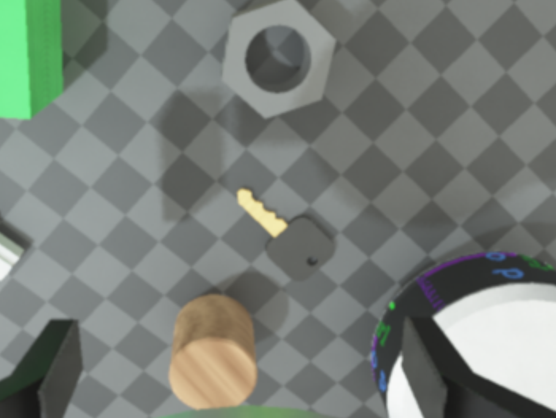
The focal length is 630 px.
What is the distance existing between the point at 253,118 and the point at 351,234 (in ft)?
0.188

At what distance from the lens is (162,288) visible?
0.776 feet

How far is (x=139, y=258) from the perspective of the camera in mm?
231

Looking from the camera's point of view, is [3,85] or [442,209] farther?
[442,209]

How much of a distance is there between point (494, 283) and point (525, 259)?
0.026 m

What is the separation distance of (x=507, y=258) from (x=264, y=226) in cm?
8.9

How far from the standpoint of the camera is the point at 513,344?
0.711ft

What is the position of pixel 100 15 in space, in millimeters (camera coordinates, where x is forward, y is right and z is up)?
(200, -57, 62)

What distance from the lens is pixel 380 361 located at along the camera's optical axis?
0.773 ft

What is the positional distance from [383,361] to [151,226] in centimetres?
9.8

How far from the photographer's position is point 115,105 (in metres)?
0.211

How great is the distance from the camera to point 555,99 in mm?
224

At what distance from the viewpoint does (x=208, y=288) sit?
238 millimetres

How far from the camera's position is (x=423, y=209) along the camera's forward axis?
0.769ft

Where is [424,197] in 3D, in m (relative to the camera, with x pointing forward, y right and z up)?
(0.233, 0.054, 0.004)
